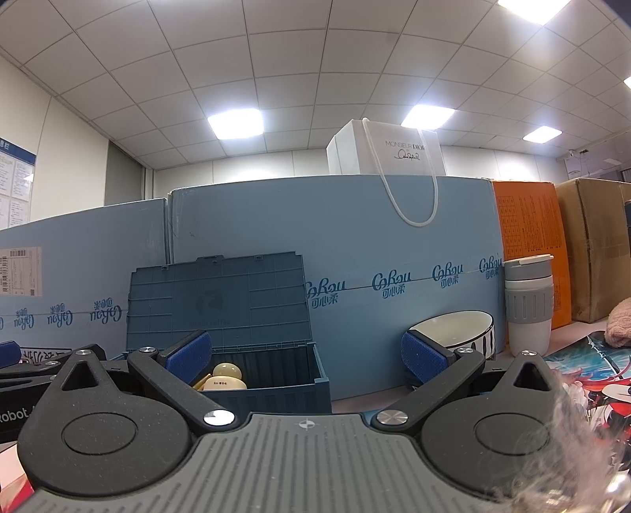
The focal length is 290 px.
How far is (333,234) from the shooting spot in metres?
0.34

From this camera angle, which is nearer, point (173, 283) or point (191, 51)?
point (173, 283)

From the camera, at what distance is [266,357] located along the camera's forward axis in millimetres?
271

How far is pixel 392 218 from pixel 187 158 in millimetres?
4148

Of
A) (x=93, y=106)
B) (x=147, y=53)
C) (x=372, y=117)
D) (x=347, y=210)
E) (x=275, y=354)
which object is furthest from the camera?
(x=372, y=117)

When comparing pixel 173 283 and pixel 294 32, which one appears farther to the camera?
pixel 294 32

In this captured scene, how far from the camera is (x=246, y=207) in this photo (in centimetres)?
32.8

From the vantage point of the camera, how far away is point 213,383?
0.757ft

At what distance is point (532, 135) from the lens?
11.073 feet

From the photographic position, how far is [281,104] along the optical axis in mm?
2809

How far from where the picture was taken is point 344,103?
2.90m

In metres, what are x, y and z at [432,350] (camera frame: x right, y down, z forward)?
(0.046, 0.032, 0.096)

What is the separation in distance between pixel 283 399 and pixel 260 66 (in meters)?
2.65

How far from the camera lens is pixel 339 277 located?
1.106ft

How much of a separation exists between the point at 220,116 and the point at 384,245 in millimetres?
3138

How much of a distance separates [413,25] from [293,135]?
2.25 meters

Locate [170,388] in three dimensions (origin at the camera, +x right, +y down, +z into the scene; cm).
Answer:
(-3.5, 3.3, 6.7)
